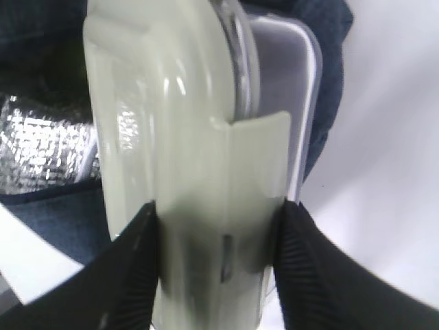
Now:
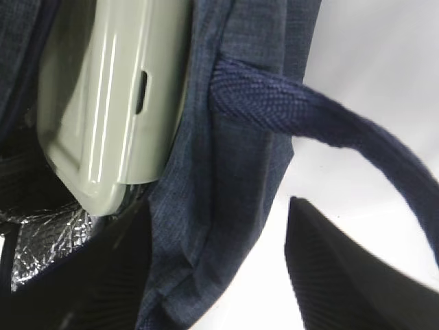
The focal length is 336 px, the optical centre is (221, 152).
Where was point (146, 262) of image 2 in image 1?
on the gripper
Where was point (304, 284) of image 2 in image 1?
on the gripper
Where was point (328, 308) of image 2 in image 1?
on the gripper
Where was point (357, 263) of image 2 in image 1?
on the gripper
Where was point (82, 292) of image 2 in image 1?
on the gripper
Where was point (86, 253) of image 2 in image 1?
on the gripper
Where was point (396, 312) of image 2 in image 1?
on the gripper
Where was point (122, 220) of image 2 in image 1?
on the gripper
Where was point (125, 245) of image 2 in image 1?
on the gripper
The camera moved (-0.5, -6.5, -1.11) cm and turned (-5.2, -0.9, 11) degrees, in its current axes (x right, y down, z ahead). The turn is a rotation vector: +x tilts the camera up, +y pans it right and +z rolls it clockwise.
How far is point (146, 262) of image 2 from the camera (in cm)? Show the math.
Match in image 1: it moves with the camera, so can't triangulate
Estimated depth ≈ 11.1 cm
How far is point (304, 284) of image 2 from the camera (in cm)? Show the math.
Match in image 1: it moves with the camera, so can't triangulate
Estimated depth ≈ 10.2 cm
